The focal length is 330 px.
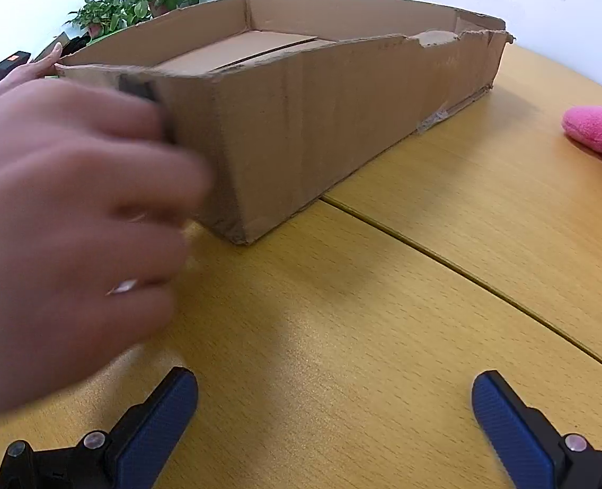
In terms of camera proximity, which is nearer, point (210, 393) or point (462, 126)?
point (210, 393)

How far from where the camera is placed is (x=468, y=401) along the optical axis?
10.5cm

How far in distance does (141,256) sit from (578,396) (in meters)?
0.188

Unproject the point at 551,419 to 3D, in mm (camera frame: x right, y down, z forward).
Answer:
(105, 72, 91)

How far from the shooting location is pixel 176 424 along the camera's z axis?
8.8cm

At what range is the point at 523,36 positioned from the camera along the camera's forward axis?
1.761 ft

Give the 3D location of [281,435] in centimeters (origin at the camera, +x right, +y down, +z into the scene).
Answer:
(-0.9, 7.0, 10.5)

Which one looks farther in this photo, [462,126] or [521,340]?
[462,126]

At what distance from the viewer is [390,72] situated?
16.0 centimetres

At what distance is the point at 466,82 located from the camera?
239 millimetres

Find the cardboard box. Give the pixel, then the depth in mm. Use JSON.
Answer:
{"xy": [320, 119], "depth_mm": 147}

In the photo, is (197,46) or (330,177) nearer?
(330,177)

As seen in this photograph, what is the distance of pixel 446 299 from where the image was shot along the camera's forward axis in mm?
137

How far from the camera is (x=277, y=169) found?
5.82 inches

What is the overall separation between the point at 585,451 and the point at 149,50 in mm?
586

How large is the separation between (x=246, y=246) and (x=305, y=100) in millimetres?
79

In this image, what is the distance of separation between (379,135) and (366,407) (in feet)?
0.521

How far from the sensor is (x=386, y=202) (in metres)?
0.182
